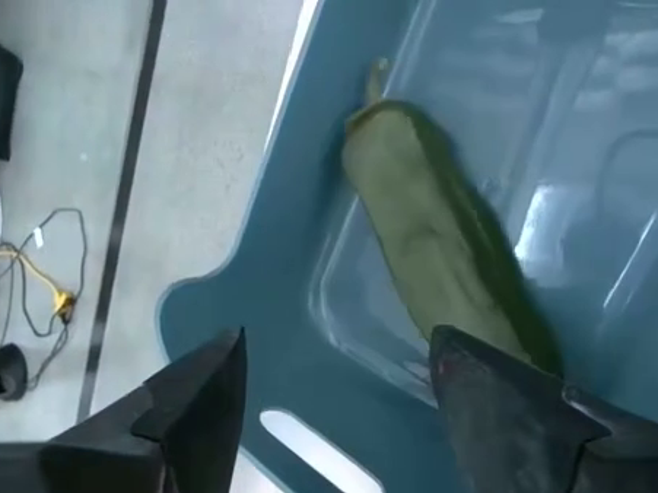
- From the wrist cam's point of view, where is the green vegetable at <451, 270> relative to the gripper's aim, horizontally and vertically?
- 4.1 cm to the right; 0.2 cm up.
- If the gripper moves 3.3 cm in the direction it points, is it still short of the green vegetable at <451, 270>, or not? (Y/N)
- Y.
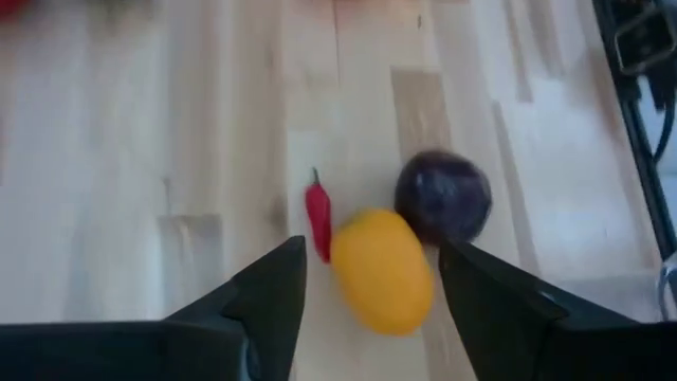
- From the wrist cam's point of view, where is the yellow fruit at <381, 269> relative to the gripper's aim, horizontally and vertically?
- 1.2 cm to the right; 4.9 cm down.
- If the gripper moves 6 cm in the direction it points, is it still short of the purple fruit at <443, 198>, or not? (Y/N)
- Y.
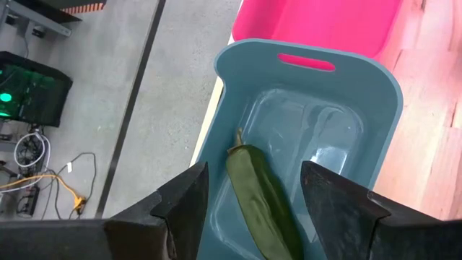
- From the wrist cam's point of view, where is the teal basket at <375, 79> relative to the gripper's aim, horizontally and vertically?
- 8.2 cm to the right; 3.6 cm up.
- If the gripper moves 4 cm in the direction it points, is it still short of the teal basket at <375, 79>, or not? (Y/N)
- Y.
